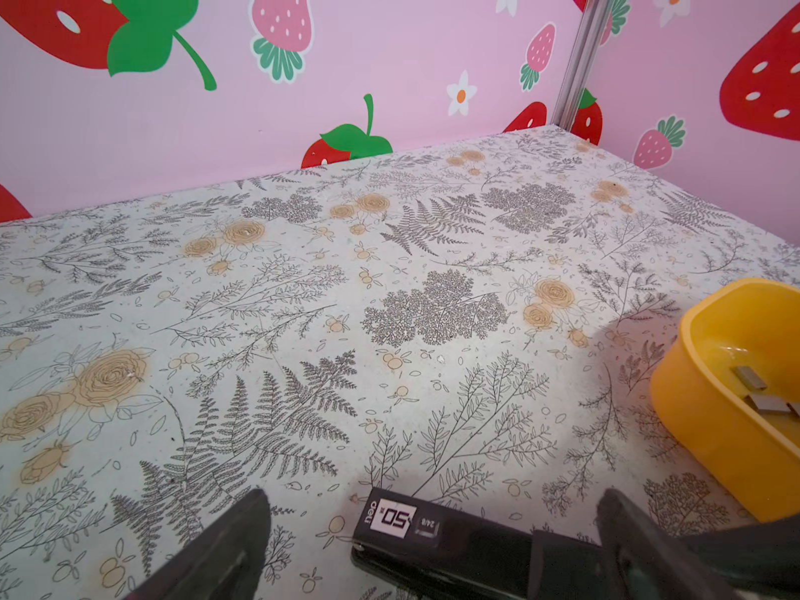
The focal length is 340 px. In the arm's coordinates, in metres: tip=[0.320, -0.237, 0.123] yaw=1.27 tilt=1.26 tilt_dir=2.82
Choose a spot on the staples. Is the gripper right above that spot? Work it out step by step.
Staples: pixel (773, 403)
Spot straight below the gripper: (422, 573)
Offset right in the picture ≈ 0.276 m
Offset up in the picture ≈ 0.107 m
Picture right, in the arm's axes = (cos(yaw), sin(yaw)) = (cos(1.27), sin(1.27)) = (0.296, 0.955)
Picture up, in the arm's axes = (-sin(yaw), cos(yaw)) = (-0.955, 0.296)
Move = offset right · picture right + offset up · picture up = 0.276 · (0.296, 0.955) + 0.107 · (-0.955, 0.296) = (-0.020, 0.295) m
Goal = tip + move = (0.320, -0.237) + (-0.020, 0.295) = (0.300, 0.058) m
Distance to move = √((-0.020)² + 0.295²) = 0.296 m
Lined up (within 0.02 m)? 0.296 ≥ 0.02, so no
